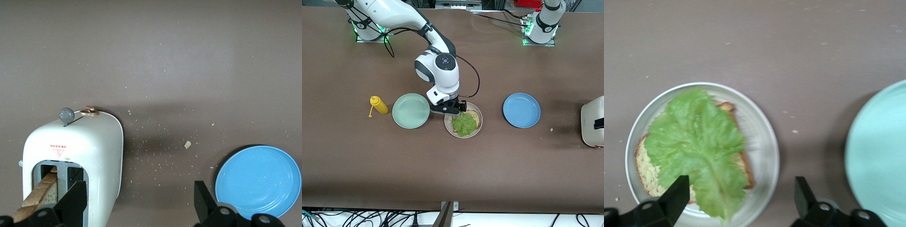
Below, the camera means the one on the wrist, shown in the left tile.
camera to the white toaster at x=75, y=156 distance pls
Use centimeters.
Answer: The depth is 27.2 cm.
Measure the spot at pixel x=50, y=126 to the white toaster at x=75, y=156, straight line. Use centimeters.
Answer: Somewhere around 6.3 cm.
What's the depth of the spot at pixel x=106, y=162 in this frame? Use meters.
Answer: Maybe 0.298 m.
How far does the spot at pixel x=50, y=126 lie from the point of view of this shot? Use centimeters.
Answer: Close to 28.0 cm.
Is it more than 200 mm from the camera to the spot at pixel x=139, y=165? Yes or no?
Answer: Yes.
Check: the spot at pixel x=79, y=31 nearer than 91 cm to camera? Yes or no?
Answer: Yes.
